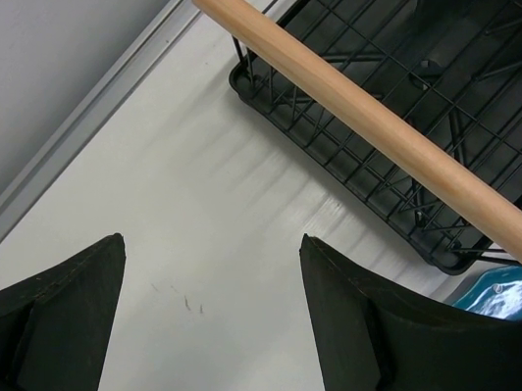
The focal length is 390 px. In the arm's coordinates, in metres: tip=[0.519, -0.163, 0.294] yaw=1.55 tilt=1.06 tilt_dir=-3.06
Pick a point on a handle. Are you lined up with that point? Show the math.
Handle: pixel (465, 193)
Where the gripper would land, going straight down: (264, 260)
Error right in the picture: about 0.114 m
Error up in the picture: about 0.025 m
Picture right, in the arm's axes = (cos(yaw), sin(yaw)) = (cos(1.55), sin(1.55)) = (0.021, 1.000)
Picture up, in the arm's axes = (-sin(yaw), cos(yaw)) = (-1.000, 0.021)
Move = error right * picture right + error up * picture up = 0.114 * (0.021, 1.000) + 0.025 * (-1.000, 0.021) = (-0.023, 0.115) m
New position = tip + move = (0.519, -0.163) + (-0.023, 0.115) = (0.496, -0.048) m
Length of the move = sqrt((-0.023)^2 + 0.115^2) = 0.117 m
Lined up (within 0.02 m)? 0.117 >= 0.02, so no
